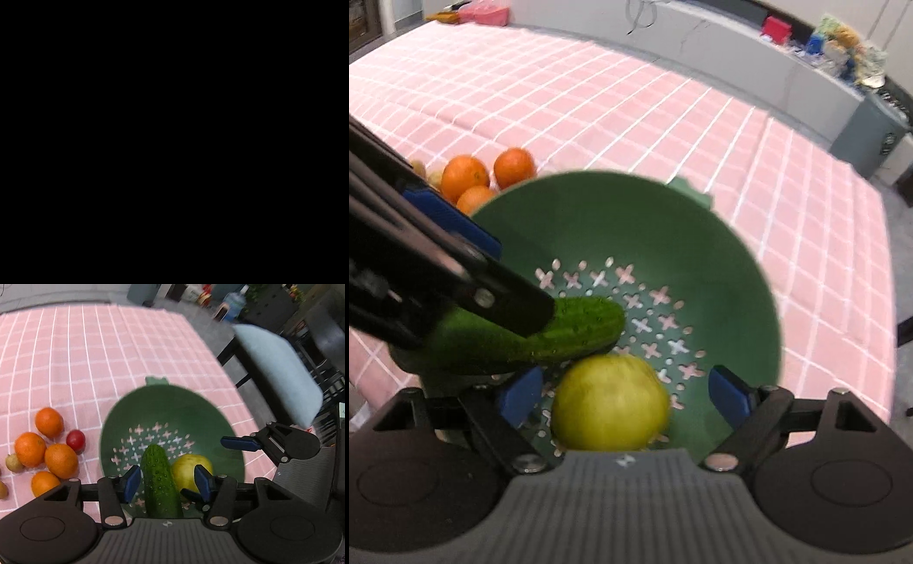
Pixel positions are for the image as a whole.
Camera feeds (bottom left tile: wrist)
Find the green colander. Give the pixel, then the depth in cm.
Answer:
(190, 410), 27.7 cm

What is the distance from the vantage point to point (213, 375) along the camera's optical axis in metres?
0.443

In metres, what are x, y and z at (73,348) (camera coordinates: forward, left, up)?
(0.295, 0.198, 0.152)

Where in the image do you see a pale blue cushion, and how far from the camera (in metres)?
(278, 369), 0.484 metres

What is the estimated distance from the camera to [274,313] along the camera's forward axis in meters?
2.094

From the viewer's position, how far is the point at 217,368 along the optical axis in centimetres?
46.8

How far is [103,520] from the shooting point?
0.056m

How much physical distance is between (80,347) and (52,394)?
126 mm

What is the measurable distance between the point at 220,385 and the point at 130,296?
1.365m

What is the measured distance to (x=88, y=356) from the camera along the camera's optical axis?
30.3 cm

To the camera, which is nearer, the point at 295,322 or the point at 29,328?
the point at 29,328

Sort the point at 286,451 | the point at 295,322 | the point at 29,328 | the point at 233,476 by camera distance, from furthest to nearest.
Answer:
the point at 295,322
the point at 29,328
the point at 233,476
the point at 286,451

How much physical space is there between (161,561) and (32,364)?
356 mm

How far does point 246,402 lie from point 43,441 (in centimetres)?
122.2

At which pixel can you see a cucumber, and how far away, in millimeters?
(160, 482), 180 millimeters

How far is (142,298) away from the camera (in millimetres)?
1209

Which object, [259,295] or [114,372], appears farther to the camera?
[259,295]

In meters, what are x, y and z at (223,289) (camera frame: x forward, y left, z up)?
(1.816, -0.695, 1.817)

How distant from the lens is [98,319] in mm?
366

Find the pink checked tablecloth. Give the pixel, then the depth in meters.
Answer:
[82, 350], 0.302 meters

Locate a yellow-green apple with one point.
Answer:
[190,469]

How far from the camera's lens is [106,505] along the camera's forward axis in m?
0.067
